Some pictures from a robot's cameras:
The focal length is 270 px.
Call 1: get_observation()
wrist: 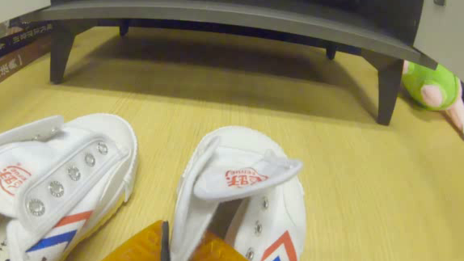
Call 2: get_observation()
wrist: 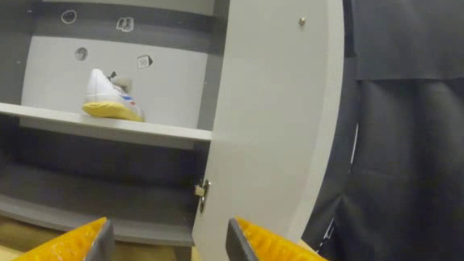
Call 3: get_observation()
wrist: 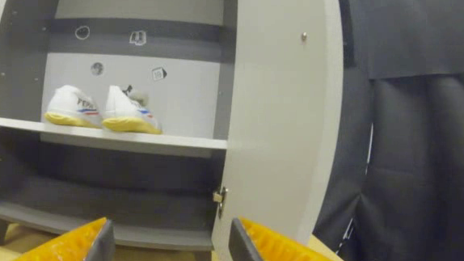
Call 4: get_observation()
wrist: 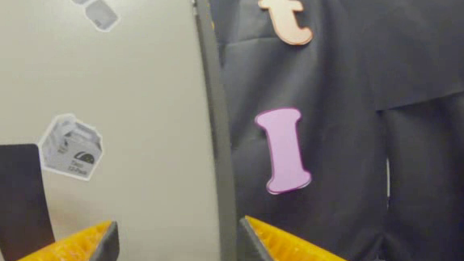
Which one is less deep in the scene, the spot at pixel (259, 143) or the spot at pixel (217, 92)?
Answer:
the spot at pixel (217, 92)
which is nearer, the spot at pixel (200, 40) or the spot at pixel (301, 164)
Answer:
the spot at pixel (200, 40)
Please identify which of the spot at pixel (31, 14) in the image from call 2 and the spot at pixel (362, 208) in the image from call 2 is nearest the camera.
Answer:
the spot at pixel (31, 14) in the image from call 2
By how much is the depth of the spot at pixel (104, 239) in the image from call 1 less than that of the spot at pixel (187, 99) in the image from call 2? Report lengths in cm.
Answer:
50.5 cm
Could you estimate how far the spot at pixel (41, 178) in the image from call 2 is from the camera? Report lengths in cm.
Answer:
45.4 cm
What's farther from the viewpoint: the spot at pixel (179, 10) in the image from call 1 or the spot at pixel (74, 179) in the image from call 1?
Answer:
the spot at pixel (179, 10) in the image from call 1
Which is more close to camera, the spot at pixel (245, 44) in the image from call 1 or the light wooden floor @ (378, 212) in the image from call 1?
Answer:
the light wooden floor @ (378, 212) in the image from call 1
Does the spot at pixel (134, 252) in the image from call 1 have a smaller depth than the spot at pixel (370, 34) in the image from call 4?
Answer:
yes
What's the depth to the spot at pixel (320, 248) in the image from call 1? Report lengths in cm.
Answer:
16.8 cm
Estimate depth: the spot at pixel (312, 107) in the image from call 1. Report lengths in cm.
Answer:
32.9 cm
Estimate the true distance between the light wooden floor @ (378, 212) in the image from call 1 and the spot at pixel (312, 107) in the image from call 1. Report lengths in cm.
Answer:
17.6 cm
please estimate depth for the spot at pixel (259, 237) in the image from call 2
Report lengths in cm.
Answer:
12.8 cm
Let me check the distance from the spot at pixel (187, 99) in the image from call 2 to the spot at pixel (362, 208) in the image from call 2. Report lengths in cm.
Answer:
92.7 cm
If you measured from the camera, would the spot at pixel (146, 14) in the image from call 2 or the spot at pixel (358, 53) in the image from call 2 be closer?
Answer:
the spot at pixel (146, 14) in the image from call 2
